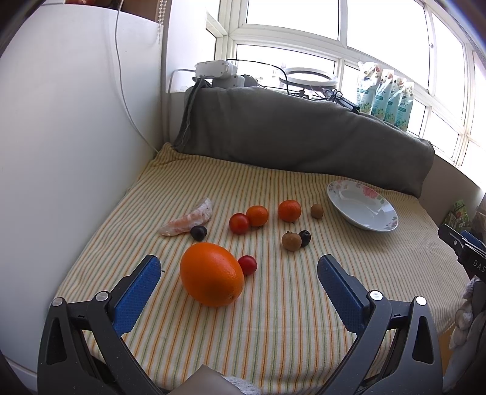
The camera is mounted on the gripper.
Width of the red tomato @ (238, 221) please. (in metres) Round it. Close to 0.03 metres.
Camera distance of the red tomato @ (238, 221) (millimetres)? Depth: 275 millimetres.
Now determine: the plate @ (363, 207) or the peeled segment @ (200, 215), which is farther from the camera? The plate lies farther out.
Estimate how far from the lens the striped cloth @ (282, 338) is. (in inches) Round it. That's 6 inches.
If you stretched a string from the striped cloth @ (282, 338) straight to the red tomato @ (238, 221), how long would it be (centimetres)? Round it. 17 centimetres or so.
